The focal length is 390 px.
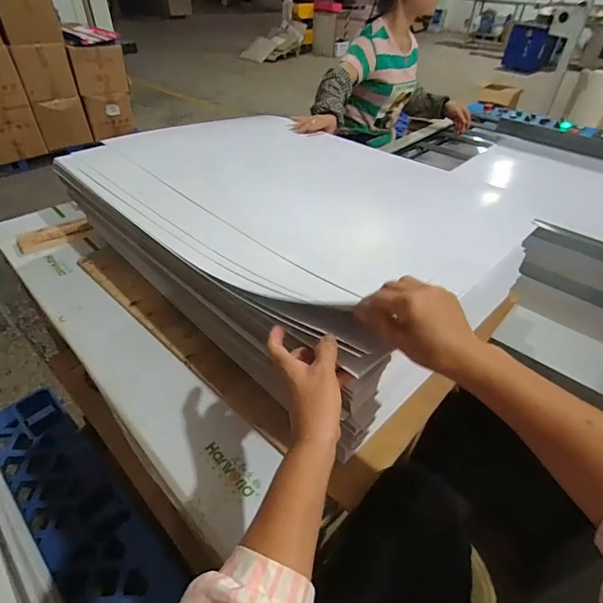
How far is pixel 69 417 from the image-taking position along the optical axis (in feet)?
4.494

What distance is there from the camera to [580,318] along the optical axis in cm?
85.9

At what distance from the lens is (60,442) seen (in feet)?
3.997

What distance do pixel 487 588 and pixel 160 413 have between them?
71.1 cm

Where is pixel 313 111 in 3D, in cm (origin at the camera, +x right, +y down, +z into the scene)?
(3.8, -58.2, 118.4)

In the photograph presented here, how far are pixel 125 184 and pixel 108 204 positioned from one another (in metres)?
0.064

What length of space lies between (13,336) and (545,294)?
6.904 ft

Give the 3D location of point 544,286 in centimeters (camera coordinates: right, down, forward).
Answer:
(57.3, -3.4, 91.1)

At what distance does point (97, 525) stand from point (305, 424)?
1089 mm

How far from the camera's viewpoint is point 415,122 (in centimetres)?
162.9

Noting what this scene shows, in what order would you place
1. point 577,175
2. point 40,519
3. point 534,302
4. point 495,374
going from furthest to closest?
point 577,175
point 40,519
point 534,302
point 495,374

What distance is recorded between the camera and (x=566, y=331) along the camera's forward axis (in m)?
0.722

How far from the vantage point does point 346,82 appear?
4.031 feet

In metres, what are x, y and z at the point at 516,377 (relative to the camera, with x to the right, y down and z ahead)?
(0.182, 0.064, 0.326)

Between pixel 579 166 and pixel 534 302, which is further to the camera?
pixel 579 166

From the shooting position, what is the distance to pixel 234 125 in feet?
3.374

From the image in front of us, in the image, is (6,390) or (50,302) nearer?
(50,302)

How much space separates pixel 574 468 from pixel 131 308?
2.372 ft

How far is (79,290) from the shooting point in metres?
0.795

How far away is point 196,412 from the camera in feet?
1.960

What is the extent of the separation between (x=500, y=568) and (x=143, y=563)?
0.960 m

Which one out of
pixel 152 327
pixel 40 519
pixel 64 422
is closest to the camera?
pixel 152 327

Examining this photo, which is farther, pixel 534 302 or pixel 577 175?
pixel 577 175
